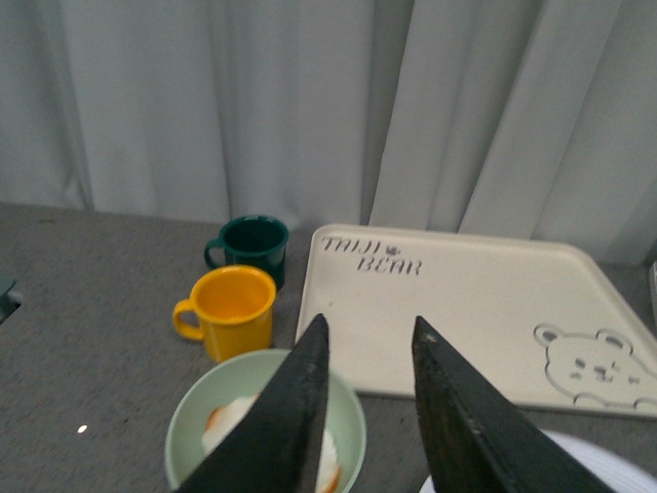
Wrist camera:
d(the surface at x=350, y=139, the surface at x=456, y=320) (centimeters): 25.3
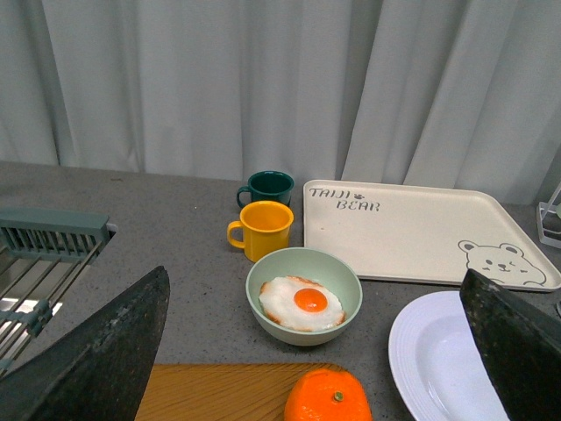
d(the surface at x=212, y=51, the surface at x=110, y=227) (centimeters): 34.8
